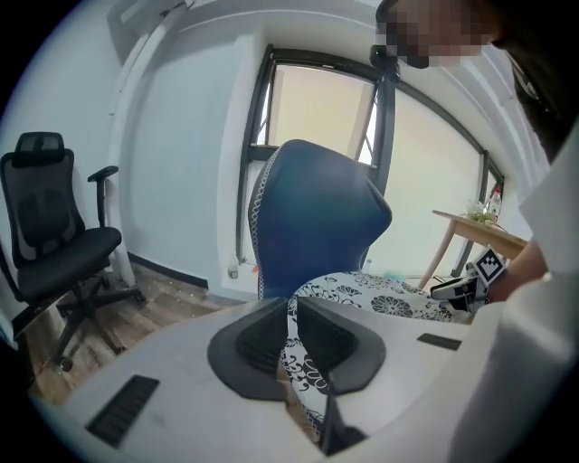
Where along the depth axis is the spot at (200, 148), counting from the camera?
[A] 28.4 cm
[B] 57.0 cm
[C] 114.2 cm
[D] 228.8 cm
[B]
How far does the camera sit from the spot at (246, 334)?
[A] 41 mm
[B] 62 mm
[B]
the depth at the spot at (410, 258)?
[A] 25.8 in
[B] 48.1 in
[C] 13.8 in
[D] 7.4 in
[B]
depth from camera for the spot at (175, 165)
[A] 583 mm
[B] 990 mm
[A]
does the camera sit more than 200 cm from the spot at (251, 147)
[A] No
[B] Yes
[A]
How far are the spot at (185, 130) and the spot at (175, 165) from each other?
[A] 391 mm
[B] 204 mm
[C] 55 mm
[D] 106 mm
[B]
